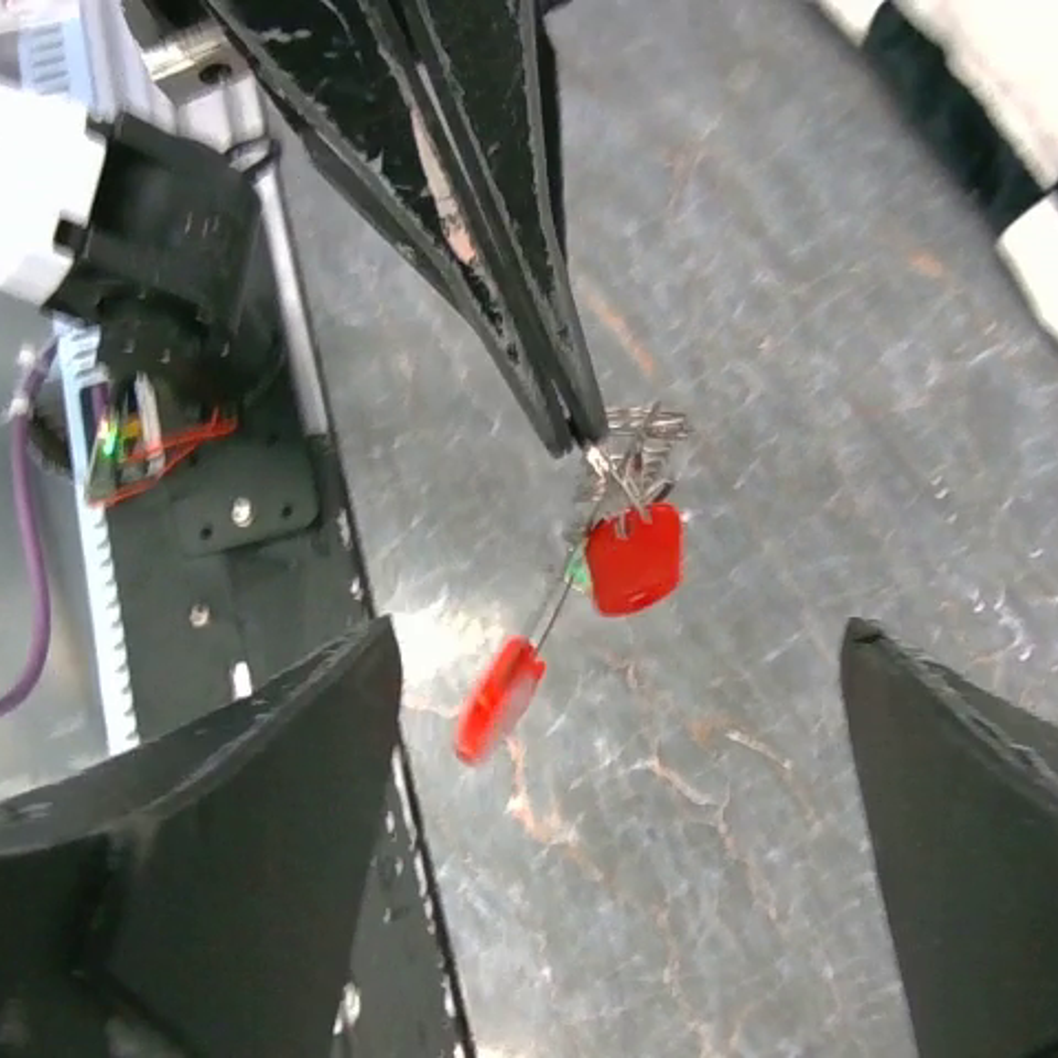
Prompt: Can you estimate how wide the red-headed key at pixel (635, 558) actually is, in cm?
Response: It's about 2.1 cm across.

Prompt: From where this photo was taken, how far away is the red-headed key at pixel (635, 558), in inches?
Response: About 7.8 in.

